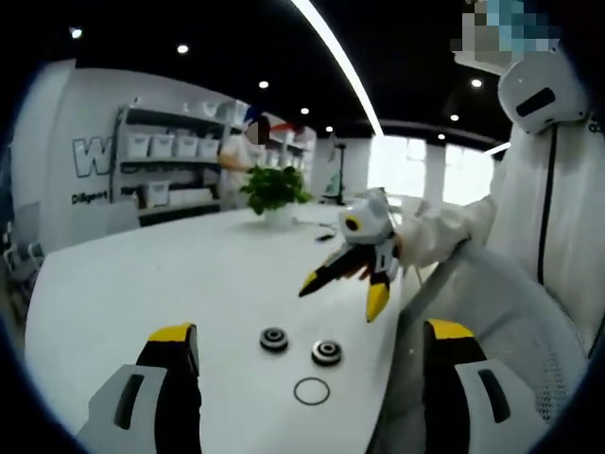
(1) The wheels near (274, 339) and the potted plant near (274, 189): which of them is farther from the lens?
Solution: The potted plant lies farther out.
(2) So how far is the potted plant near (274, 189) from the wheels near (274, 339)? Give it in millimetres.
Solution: Around 740 millimetres.
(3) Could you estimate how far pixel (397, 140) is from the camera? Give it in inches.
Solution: Approximately 181.1 inches.
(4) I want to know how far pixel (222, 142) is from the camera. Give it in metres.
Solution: 2.330 metres, roughly.
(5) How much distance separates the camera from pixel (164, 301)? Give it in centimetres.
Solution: Pixel (164, 301) sits about 32.0 centimetres away.
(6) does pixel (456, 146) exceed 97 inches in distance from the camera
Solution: Yes
